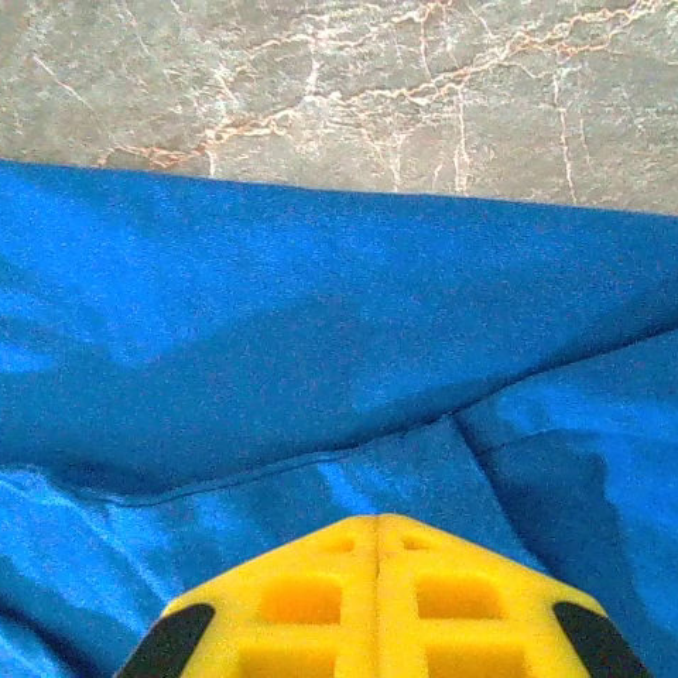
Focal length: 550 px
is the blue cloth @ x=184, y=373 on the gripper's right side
nope

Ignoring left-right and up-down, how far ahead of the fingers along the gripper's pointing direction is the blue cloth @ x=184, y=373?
2.5 in

